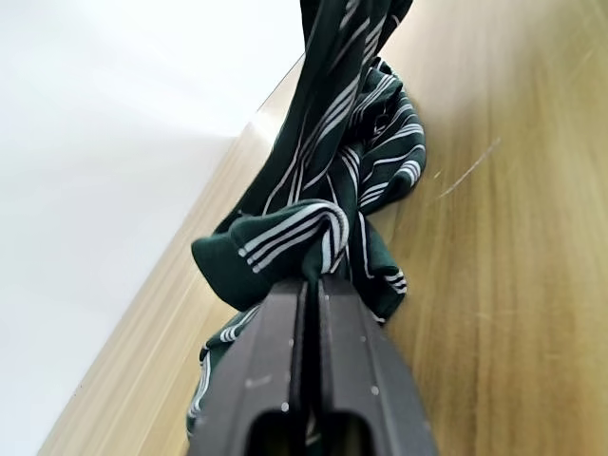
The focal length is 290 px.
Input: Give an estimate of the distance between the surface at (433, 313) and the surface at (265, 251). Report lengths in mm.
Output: 71 millimeters
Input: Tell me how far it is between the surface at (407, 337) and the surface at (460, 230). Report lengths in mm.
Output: 53 millimeters
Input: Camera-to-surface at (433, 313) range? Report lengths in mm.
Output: 115 millimeters
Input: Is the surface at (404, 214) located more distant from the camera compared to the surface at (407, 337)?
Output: yes
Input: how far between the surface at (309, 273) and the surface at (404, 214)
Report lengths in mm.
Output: 82 millimeters
